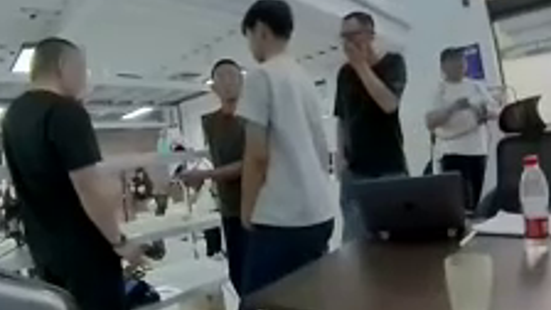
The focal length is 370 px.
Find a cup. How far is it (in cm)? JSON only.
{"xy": [468, 271], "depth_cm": 52.5}
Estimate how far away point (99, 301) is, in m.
1.182
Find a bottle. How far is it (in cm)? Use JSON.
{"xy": [532, 183], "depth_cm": 72.9}
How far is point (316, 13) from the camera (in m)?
3.287
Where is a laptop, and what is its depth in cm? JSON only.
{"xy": [402, 210], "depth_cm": 104.2}
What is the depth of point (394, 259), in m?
0.911
